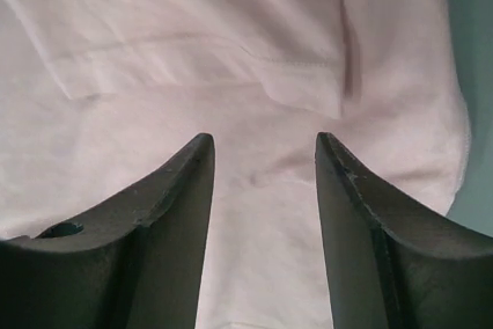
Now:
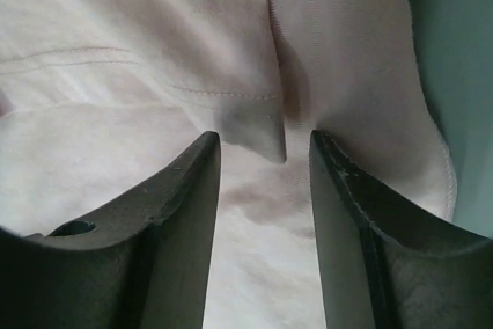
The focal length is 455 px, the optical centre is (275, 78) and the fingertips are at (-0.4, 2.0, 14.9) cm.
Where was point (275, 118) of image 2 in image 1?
[339, 82]
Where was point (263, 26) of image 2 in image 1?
[335, 10]
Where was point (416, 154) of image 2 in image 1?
[442, 111]
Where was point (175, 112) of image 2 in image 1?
[245, 88]
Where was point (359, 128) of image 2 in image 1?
[401, 89]
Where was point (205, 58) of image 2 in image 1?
[288, 35]
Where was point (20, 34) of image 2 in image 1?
[126, 25]
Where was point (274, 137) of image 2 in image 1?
[338, 96]
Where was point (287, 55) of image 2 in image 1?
[351, 33]
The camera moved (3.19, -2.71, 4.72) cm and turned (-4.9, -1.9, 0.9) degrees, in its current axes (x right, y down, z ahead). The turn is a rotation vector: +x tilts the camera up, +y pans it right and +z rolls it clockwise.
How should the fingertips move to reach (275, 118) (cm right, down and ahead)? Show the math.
In image 1: (339, 82)
Lens distortion: small
Corrected for the turn = (339, 82) rotated by (4.9, 1.9, -0.9) degrees = (354, 42)
Shift in x = 354 - 275 = 79 px
Pixels from centre = 354 - 275 = 79 px
Depth = (focal length · move right - pixels from centre · move ahead) / shift = (455 · 3.19 - 79 · 4.72) / 79 = (1451.45 - 372.88) / 79 = 1078.57 / 79 = 13.7 cm
Right of the camera = (x - centre x) · depth / focal length = (275 - 275) · 13.7 / 455 = 0.0 cm
Down from the camera = (y - centre y) · depth / focal length = (118 - 78) · 13.7 / 455 = 1.2 cm
From the fingertips = (right, down, depth) - fingertips = (0.0, 1.2, 13.7) - (-0.4, 2.0, 14.9) = (0.4, -0.8, -1.2) cm
Would the fingertips close on that exact spot? maybe
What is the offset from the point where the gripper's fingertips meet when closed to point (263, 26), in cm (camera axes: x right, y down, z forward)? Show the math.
In image 1: (335, 10)
Lens distortion: small
Corrected for the turn = (335, 10) rotated by (4.9, 1.9, -0.9) degrees = (350, -32)
Shift in x = 350 - 263 = 87 px
Pixels from centre = 350 - 275 = 75 px
Depth = (focal length · move right - pixels from centre · move ahead) / shift = (455 · 3.19 - 75 · 4.72) / 87 = (1451.45 - 354) / 87 = 1097.45 / 87 = 12.6 cm
Right of the camera = (x - centre x) · depth / focal length = (263 - 275) · 12.6 / 455 = -0.3 cm
Down from the camera = (y - centre y) · depth / focal length = (26 - 78) · 12.6 / 455 = -1.4 cm
From the fingertips = (right, down, depth) - fingertips = (-0.3, -1.4, 12.6) - (-0.4, 2.0, 14.9) = (0.1, -3.4, -2.3) cm
Would the fingertips close on that exact spot? no
